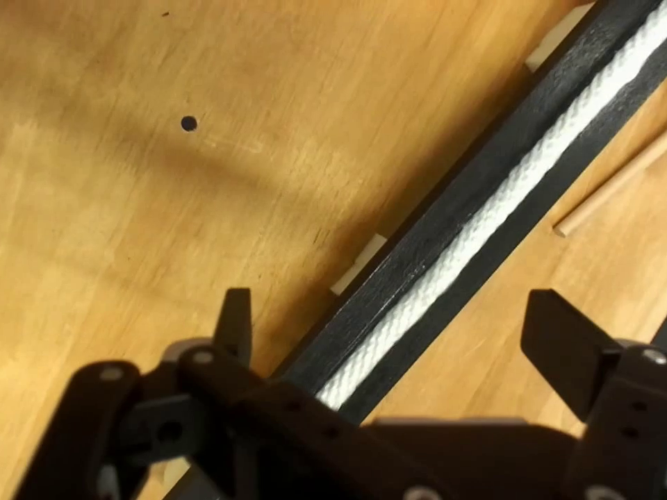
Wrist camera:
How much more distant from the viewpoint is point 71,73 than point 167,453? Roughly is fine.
6 inches
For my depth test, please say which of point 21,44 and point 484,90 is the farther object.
point 484,90
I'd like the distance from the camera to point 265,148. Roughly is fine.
13 inches
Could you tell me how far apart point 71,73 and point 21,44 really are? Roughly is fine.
1 inch
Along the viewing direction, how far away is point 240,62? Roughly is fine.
12 inches
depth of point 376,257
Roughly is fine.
12 inches
